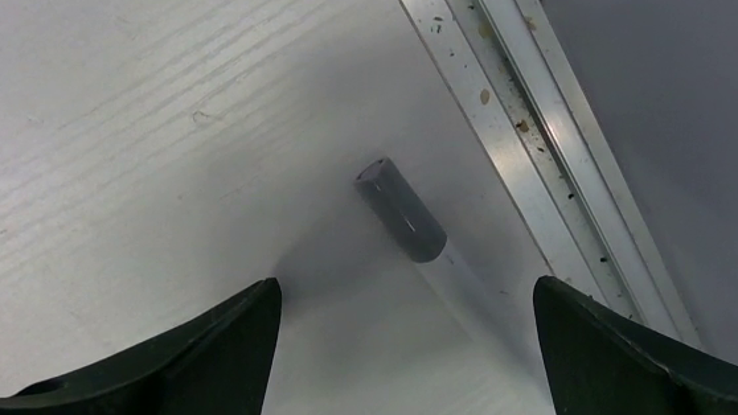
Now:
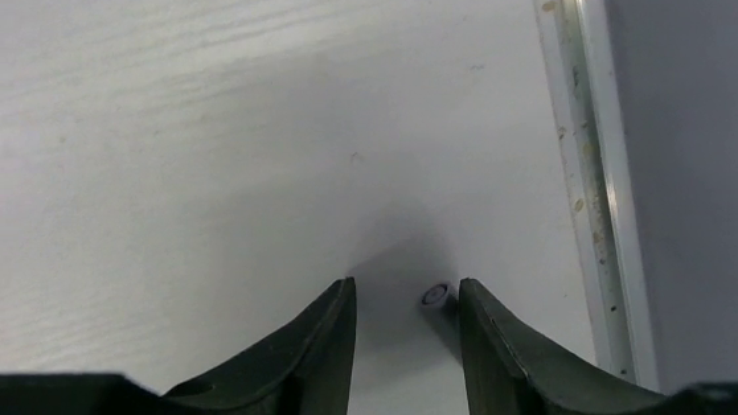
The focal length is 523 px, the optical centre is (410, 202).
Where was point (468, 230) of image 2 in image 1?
[349, 159]
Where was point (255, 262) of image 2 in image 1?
[137, 248]
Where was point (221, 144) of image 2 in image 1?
[58, 142]
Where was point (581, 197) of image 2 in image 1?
[485, 87]
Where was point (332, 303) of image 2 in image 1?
on the gripper
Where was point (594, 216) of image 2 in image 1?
[515, 103]
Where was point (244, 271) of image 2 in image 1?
[129, 259]
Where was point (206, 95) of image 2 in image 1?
[23, 97]
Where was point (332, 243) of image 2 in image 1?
[207, 210]
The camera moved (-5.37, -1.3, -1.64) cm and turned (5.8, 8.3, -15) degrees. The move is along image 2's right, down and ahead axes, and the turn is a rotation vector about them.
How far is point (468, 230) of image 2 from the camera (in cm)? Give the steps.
Match in image 1: (349, 159)
Lens distortion: small
With the camera's turn undone = (349, 159) rotated by (-5.8, -8.3, 15) degrees = (278, 186)
Shift in x = 278 - 468 = -190 px
Pixels from centre = 278 - 410 = -132 px
Depth = (focal length · move right - pixels from centre · move ahead) / shift = (523 · (-5.37) - (-132) · (-1.64)) / (-190) = (-2808.51 - 216.48) / (-190) = -3024.99 / (-190) = 15.9 cm
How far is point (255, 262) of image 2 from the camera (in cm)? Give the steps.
Match in image 1: (137, 248)
Lens distortion: small
With the camera's turn undone = (137, 248) rotated by (-5.8, -8.3, 15) degrees = (20, 218)
Shift in x = 20 - 255 = -235 px
Pixels from centre = 20 - 410 = -390 px
Depth = (focal length · move right - pixels from centre · move ahead) / shift = (523 · (-5.37) - (-390) · (-1.64)) / (-235) = (-2808.51 - 639.6) / (-235) = -3448.11 / (-235) = 14.7 cm
